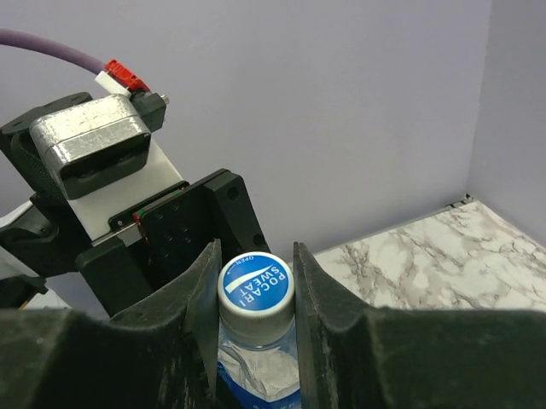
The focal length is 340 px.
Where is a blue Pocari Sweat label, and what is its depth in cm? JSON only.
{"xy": [254, 283], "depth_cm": 12.3}
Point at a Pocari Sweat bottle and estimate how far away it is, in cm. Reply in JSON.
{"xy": [254, 336], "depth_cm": 12.0}
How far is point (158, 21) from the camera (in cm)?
50.2
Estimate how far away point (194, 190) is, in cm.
19.0
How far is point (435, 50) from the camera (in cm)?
64.2
